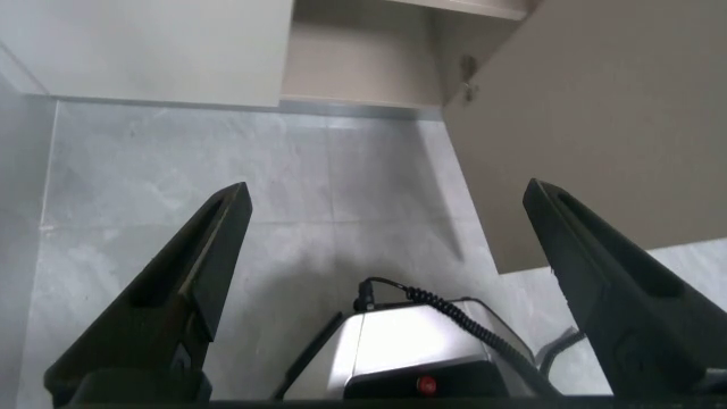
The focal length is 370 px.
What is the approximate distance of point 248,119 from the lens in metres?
0.831

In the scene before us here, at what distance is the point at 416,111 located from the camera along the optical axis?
2.806 ft

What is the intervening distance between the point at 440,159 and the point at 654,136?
53.3 cm

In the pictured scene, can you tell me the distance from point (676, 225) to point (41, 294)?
966mm

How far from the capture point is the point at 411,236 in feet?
2.841

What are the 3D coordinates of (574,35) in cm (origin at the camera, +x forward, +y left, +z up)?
(51.9, -29.7, 24.7)

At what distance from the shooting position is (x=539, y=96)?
59.4 cm

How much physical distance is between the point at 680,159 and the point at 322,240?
0.609 metres

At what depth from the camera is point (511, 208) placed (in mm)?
701

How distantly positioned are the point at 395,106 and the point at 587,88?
0.383 metres

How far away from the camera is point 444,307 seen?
565 mm

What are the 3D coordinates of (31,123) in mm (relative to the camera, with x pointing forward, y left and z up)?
(630, 579, 150)

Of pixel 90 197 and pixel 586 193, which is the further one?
pixel 90 197

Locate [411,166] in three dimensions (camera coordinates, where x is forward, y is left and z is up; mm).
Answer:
(926, -118, 109)

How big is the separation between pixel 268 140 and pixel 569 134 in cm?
59.8

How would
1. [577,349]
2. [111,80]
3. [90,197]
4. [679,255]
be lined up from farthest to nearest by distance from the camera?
[679,255], [577,349], [90,197], [111,80]

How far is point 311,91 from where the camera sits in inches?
29.33

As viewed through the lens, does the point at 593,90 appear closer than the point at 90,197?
Yes

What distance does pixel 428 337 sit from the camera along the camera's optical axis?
54.6 cm

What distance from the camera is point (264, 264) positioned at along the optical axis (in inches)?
29.69

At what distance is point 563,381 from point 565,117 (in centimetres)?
65.2

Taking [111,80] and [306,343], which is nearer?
[111,80]

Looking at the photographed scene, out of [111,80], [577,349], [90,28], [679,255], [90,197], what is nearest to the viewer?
[90,28]
